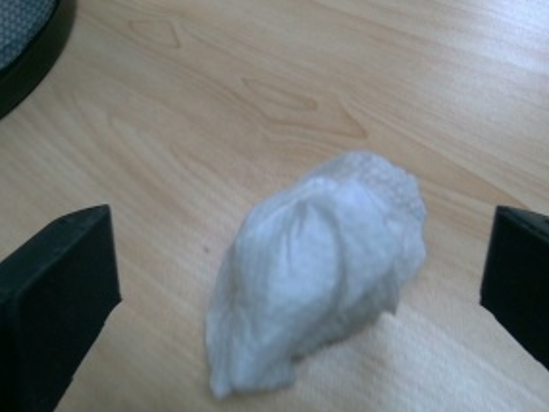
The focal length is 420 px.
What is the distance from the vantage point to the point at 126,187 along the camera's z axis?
16.8cm

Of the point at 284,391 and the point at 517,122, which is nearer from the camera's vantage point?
the point at 284,391

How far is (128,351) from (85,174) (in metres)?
0.07

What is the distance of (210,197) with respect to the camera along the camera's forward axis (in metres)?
0.17

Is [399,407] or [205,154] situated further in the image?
[205,154]

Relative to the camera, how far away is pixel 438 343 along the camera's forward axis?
0.15 m

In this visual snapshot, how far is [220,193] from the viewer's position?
169 millimetres

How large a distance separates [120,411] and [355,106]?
15.2 centimetres

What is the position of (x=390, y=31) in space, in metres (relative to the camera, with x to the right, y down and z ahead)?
(0.058, -0.087, 0.210)

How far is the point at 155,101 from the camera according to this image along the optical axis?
0.19 m

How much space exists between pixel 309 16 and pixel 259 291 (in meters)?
0.15

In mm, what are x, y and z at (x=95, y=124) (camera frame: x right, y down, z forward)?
(-79, -36, 181)

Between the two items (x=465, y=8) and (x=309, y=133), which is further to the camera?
(x=465, y=8)

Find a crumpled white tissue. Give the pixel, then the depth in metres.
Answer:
[316, 266], 0.118 metres

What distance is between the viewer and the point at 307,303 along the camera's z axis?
117mm

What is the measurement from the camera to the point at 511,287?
8.9cm

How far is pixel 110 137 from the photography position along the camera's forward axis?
17.8 centimetres

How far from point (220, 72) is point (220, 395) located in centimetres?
13.9
